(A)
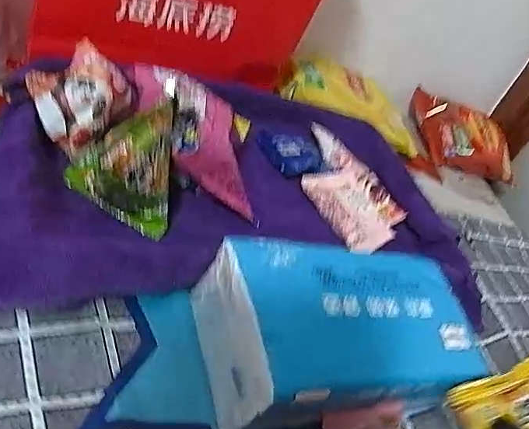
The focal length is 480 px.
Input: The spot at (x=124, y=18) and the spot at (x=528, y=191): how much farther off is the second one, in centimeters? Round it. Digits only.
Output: 36
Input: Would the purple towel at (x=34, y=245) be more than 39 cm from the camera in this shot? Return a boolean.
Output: False
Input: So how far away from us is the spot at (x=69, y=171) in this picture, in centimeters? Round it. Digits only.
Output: 28
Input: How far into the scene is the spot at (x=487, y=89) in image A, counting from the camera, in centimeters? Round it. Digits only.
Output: 69
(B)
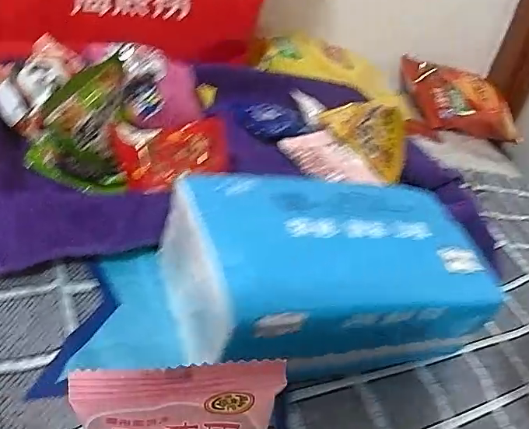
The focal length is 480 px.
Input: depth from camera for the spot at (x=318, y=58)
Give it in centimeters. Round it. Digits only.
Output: 49
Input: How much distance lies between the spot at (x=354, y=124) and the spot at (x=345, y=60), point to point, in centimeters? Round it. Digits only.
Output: 19
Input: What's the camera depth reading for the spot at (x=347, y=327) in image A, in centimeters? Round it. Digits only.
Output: 22
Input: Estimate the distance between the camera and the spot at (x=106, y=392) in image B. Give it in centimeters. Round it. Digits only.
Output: 11
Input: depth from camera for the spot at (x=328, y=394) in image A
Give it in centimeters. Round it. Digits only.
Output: 20
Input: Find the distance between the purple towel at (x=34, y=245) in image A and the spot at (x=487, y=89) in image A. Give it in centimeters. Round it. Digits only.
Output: 71
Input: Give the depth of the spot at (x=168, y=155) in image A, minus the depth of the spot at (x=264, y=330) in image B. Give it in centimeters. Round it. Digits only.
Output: 11
